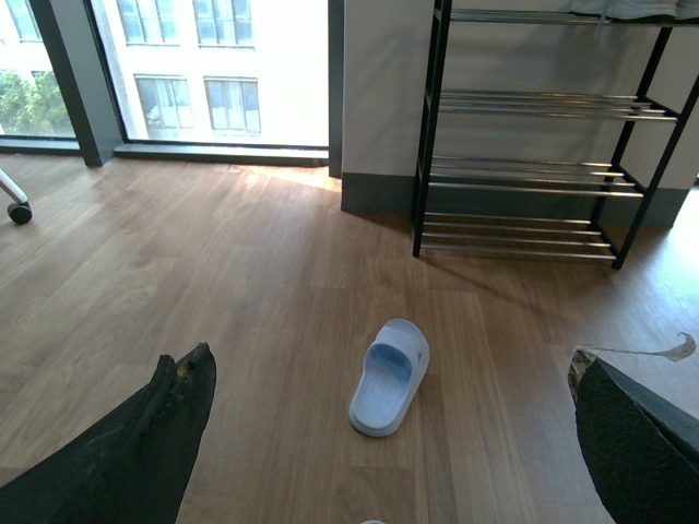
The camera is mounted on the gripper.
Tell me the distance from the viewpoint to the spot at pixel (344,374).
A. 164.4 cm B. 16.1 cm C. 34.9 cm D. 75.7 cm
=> D
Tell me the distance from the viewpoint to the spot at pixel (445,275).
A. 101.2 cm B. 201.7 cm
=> A
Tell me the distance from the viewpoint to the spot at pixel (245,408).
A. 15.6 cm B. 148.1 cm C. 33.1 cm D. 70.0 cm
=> D
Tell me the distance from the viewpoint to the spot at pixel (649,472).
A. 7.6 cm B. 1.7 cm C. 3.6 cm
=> A
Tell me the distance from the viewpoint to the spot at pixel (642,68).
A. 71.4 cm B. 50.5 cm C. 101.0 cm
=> C
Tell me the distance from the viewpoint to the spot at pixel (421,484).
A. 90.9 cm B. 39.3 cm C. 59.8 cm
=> C
